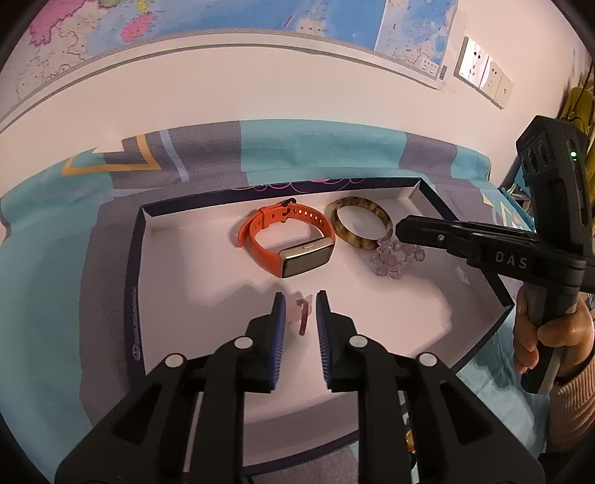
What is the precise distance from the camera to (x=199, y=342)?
4.86 inches

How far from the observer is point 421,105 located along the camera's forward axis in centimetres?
28.9

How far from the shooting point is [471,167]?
16.35 inches

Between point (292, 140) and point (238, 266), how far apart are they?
0.574ft

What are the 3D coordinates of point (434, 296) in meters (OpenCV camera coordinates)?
(0.120, 0.050, 0.174)

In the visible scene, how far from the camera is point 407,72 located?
0.238 m

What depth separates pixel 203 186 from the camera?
0.717ft

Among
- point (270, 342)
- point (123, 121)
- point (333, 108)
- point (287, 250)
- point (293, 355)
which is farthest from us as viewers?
point (333, 108)

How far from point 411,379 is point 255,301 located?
0.368ft

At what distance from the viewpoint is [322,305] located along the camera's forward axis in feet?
0.346

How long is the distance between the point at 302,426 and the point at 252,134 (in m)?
0.274

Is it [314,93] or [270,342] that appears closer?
[270,342]

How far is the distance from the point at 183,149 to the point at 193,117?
4.0 centimetres

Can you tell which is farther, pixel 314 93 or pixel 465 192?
pixel 465 192

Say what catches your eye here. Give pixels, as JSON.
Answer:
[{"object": "tortoiseshell bangle", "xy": [359, 225]}, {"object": "orange watch band", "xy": [286, 238]}, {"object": "clear pale-purple bead bracelet", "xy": [396, 258]}, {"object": "brown cord", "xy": [304, 315]}]

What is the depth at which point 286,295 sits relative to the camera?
156 millimetres

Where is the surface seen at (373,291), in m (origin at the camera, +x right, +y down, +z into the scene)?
(0.058, 0.040, 0.169)

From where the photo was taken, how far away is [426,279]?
18.4 centimetres
